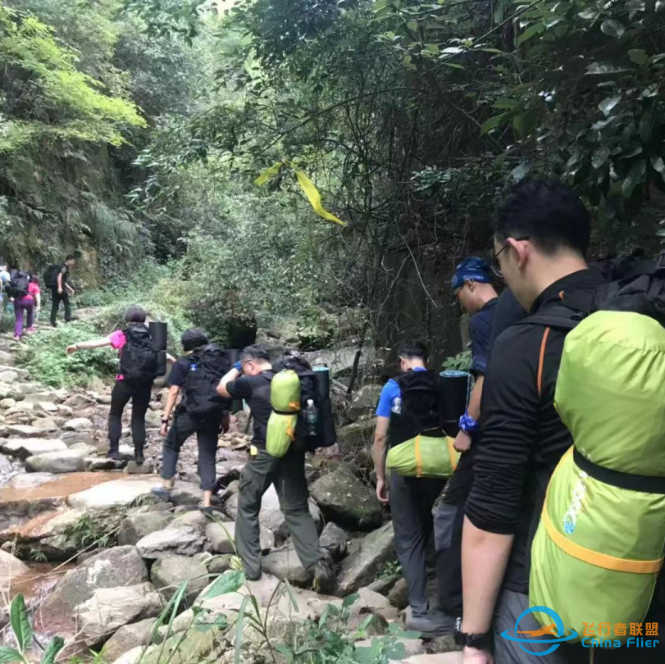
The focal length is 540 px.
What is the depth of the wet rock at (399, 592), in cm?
393.0
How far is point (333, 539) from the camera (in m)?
4.832
